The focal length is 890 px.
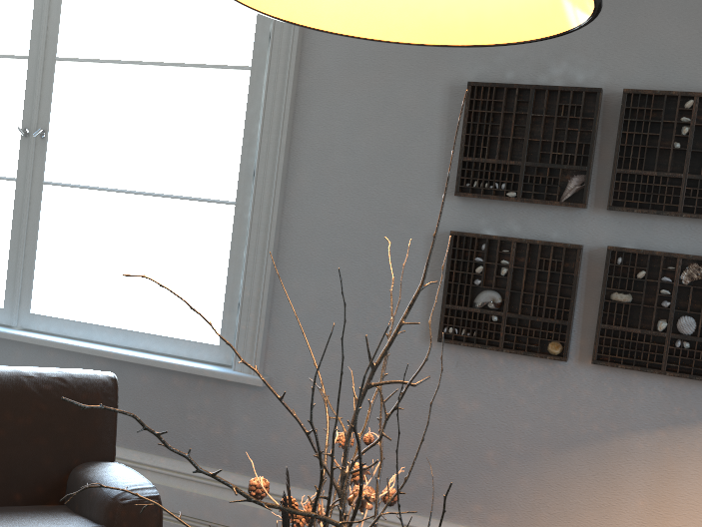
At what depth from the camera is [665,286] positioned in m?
3.08

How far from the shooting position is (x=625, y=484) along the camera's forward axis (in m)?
3.12

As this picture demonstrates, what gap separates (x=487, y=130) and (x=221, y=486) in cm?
177

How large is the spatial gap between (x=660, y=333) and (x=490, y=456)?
2.46ft

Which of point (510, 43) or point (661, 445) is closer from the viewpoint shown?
point (510, 43)

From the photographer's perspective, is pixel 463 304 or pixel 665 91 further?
pixel 463 304

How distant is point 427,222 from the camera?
3367mm

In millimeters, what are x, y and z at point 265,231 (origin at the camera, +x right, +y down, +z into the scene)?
(-346, -130, 3557)

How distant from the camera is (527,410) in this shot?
3236 mm

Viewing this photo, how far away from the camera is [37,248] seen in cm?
398

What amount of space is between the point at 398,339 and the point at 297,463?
25.9 inches

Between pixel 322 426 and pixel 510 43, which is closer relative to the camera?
pixel 510 43

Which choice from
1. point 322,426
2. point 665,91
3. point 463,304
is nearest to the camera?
point 665,91

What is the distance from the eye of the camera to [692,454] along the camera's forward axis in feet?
10.0

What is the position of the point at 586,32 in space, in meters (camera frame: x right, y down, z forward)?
(0.83, -0.82, 3.20)

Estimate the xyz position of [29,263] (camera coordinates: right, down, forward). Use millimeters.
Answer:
(-1469, 2, 3988)

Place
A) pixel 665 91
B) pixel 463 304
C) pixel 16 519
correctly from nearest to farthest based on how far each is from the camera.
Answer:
pixel 16 519 → pixel 665 91 → pixel 463 304

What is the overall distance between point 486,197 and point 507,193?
8 cm

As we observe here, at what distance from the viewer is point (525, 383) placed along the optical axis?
324cm

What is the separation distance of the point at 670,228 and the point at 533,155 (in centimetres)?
53

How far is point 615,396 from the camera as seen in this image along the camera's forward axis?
3.14 metres

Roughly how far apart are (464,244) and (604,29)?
89cm

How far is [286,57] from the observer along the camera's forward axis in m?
3.54
